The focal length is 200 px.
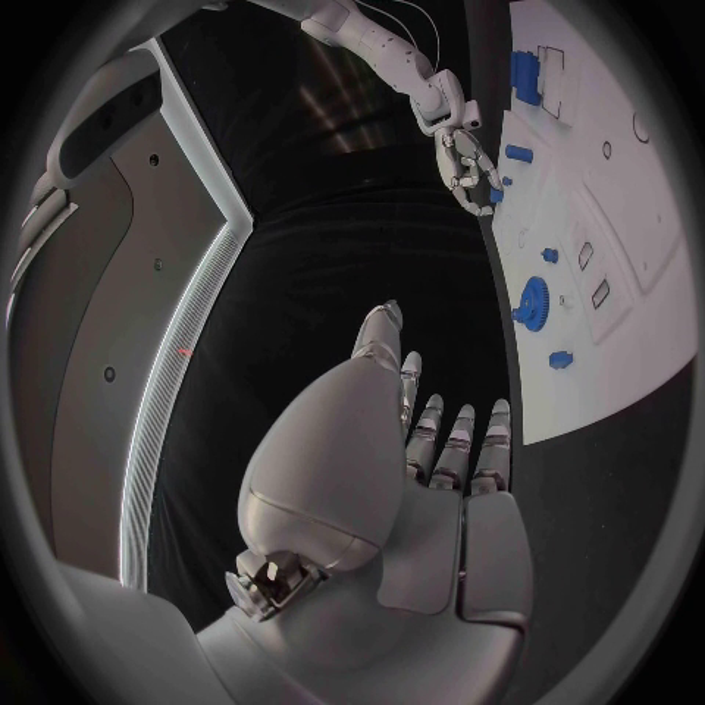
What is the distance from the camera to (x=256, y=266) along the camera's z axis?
4.011ft

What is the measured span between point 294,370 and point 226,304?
0.765 metres

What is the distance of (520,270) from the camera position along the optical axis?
0.237 meters

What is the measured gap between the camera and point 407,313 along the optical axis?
0.745m

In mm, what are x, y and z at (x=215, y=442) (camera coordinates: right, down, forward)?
(-686, 349, 811)

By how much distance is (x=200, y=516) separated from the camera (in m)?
0.691

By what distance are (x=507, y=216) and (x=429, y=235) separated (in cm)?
67.5

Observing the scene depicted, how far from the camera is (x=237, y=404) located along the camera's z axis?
0.850m

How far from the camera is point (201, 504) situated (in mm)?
712

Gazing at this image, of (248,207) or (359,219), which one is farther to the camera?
(248,207)

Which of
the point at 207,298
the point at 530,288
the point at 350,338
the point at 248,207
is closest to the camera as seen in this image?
the point at 530,288

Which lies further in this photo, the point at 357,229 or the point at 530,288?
the point at 357,229

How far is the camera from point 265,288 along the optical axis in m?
1.092

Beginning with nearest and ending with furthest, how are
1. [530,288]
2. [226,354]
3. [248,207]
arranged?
[530,288]
[226,354]
[248,207]

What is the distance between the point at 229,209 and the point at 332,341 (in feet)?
4.576

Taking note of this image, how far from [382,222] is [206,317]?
128.1 centimetres

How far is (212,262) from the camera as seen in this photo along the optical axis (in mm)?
1219

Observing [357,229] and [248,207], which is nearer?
[357,229]

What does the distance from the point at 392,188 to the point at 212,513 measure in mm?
1761

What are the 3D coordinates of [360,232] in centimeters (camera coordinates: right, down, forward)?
(2.7, -52.6, 102.4)

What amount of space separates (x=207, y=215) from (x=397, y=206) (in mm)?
1377

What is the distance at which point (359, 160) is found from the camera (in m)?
1.089

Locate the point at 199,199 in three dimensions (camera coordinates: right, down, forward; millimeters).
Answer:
(-1165, -923, 1061)
